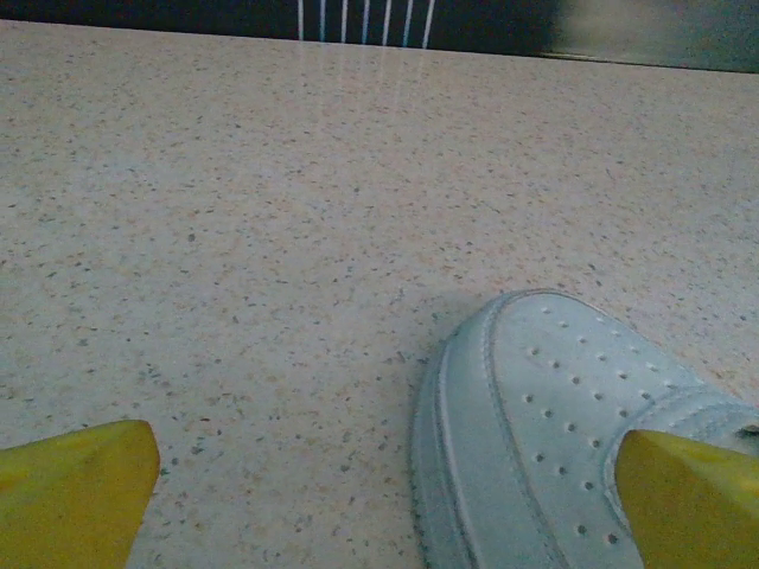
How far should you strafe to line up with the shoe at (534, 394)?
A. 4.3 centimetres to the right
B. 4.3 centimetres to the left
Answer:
A. 4.3 centimetres to the right
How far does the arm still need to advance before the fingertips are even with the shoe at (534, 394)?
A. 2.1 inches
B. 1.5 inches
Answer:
B. 1.5 inches
